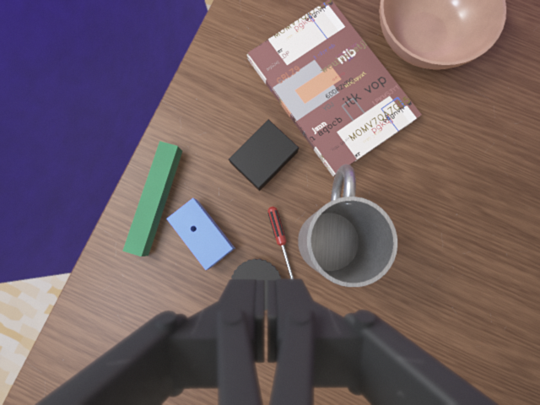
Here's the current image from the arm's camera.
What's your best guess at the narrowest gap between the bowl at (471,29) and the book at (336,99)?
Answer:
1.7cm.
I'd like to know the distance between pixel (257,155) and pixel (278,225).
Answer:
7.8cm.
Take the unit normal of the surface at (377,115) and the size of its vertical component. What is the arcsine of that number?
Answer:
90 degrees.
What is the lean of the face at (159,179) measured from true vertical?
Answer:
90 degrees.
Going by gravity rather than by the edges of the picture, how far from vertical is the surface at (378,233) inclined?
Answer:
0 degrees.
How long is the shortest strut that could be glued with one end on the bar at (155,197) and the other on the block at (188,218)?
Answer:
1.3cm.
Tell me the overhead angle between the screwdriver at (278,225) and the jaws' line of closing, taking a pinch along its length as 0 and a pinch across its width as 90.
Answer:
74 degrees.
